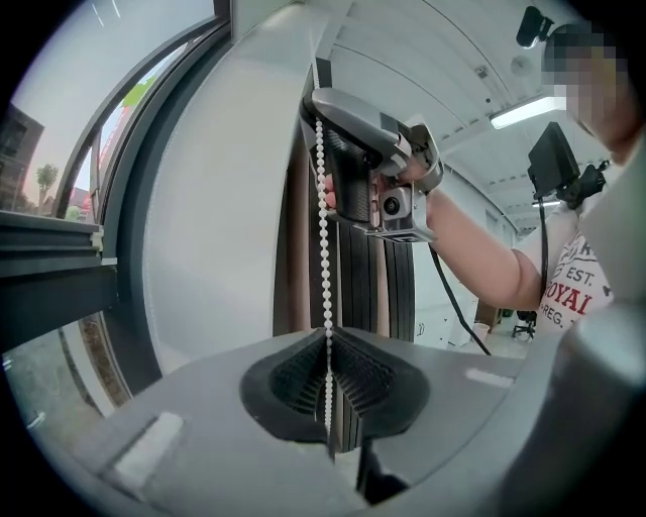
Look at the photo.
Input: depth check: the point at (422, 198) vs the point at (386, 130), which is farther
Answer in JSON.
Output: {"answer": "point at (422, 198)"}
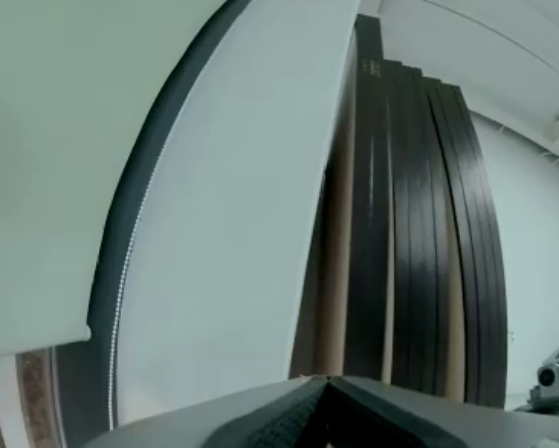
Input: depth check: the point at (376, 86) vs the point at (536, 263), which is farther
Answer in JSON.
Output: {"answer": "point at (536, 263)"}
